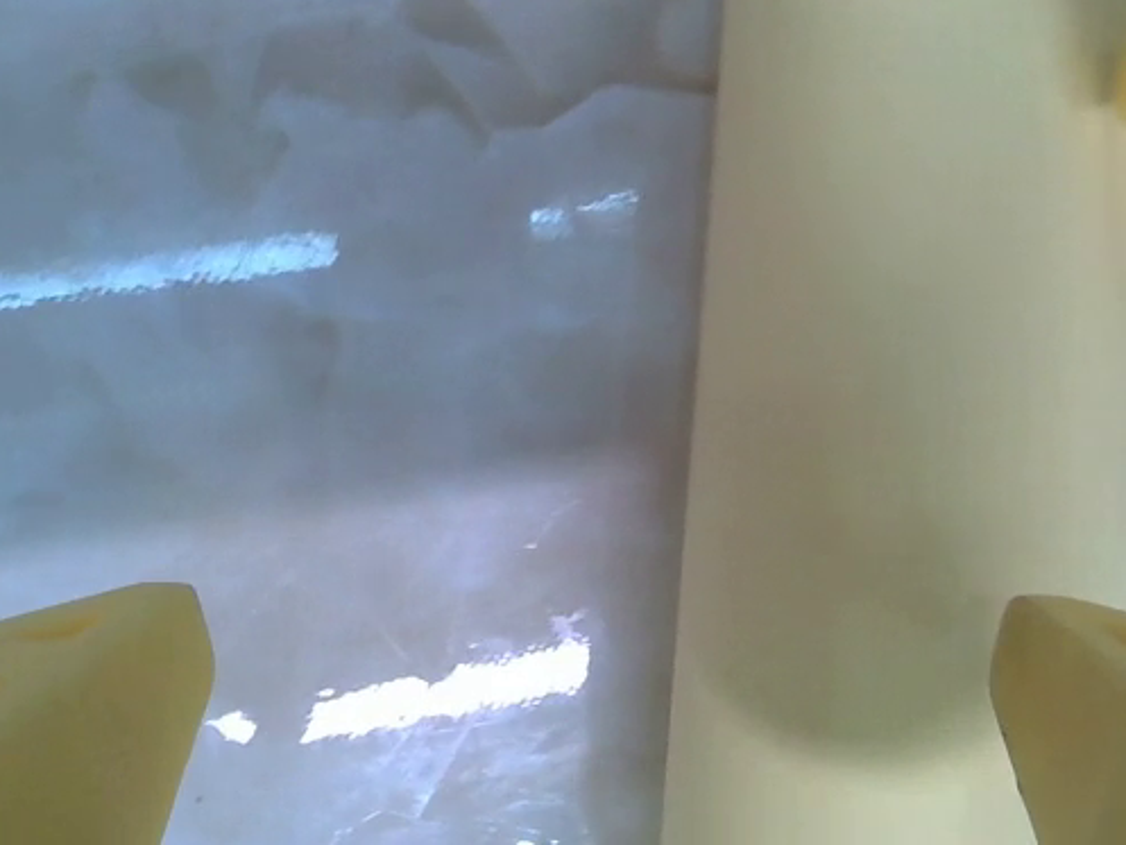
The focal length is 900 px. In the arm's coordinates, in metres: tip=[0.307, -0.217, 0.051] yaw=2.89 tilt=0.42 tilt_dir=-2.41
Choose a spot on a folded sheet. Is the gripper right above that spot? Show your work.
Folded sheet: pixel (905, 325)
Spot straight below the gripper: (534, 509)
Error right in the picture: about 0.054 m
Error up in the picture: about 0.028 m
Picture right, in the arm's axes = (cos(yaw), sin(yaw)) = (cos(2.89), sin(2.89)) = (-0.969, 0.249)
Picture up, in the arm's axes = (-sin(yaw), cos(yaw)) = (-0.249, -0.969)
Move = error right * picture right + error up * picture up = 0.054 * (-0.969, 0.249) + 0.028 * (-0.249, -0.969) = (-0.059, -0.014) m
Goal = tip + move = (0.307, -0.217) + (-0.059, -0.014) = (0.248, -0.231) m
Length of the move = sqrt((-0.059)^2 + (-0.014)^2) = 0.061 m
Lined up (within 0.02 m)? 0.061 >= 0.02, so no
